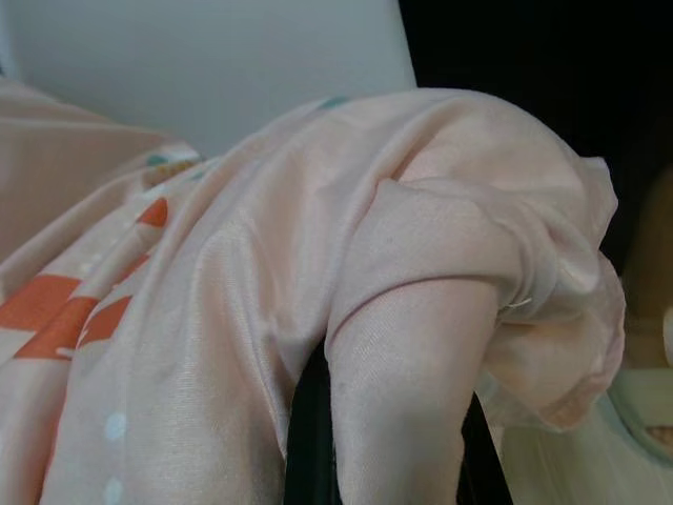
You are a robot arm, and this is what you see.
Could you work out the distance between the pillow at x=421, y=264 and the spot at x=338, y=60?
Close to 37.6 cm.
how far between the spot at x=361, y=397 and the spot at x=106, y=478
I get 5.5 cm.
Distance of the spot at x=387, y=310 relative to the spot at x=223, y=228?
Somewhere around 4.8 cm.
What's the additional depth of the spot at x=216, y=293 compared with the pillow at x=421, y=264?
I'd say 2.5 cm.
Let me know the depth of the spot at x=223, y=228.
Depth: 9.6 cm.
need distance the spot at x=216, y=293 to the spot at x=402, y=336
Estimated: 4.5 cm.
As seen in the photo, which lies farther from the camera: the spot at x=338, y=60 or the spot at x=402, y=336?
The spot at x=338, y=60, by depth.
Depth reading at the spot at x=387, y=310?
6.5 cm from the camera.
